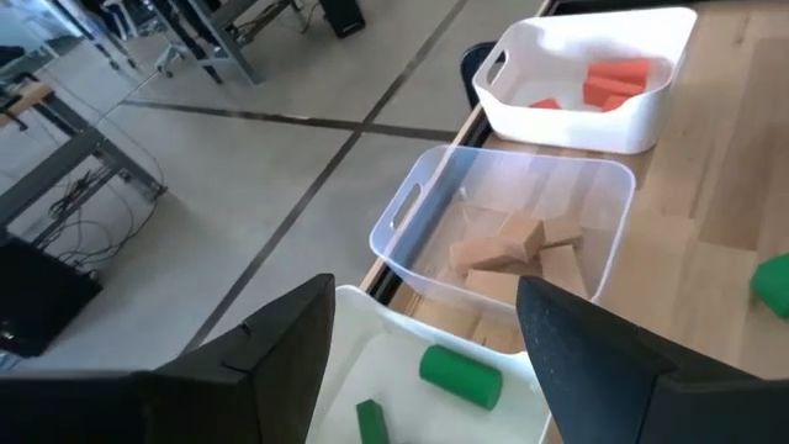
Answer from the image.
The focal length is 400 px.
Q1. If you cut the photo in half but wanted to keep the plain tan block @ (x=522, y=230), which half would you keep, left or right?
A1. right

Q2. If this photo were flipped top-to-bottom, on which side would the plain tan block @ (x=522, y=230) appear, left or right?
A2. right

